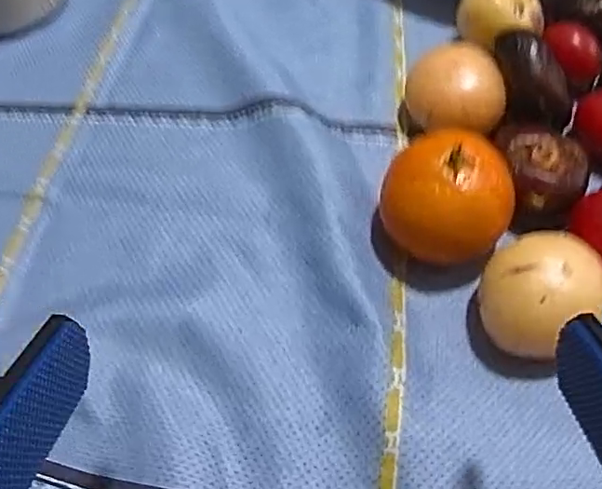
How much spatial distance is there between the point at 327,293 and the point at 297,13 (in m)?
0.16

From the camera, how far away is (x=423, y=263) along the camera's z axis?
0.20m

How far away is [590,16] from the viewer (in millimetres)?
224

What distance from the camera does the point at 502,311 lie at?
0.542 ft

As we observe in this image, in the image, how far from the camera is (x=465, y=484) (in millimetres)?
155

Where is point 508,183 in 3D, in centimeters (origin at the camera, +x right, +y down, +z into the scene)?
(6.9, -1.9, 18.0)

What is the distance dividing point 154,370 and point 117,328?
2.2 cm

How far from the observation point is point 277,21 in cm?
27.7

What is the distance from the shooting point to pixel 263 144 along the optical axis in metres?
0.23

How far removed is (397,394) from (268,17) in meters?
0.20

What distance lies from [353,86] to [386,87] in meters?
0.01

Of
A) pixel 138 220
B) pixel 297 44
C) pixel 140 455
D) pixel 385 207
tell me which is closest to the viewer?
pixel 140 455

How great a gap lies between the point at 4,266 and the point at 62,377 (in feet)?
0.43

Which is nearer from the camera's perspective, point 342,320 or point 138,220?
point 342,320

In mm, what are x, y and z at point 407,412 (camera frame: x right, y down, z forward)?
(32, 52, 170)

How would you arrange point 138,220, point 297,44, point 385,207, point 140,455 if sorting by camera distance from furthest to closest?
point 297,44, point 138,220, point 385,207, point 140,455

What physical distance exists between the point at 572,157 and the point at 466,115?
0.04 meters

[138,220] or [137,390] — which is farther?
[138,220]

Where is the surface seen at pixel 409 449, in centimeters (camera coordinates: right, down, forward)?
(3.2, 6.3, 16.4)

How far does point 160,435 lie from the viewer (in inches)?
6.71

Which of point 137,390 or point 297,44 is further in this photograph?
point 297,44

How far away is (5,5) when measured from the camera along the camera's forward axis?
0.899ft

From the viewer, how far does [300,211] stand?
8.35 inches
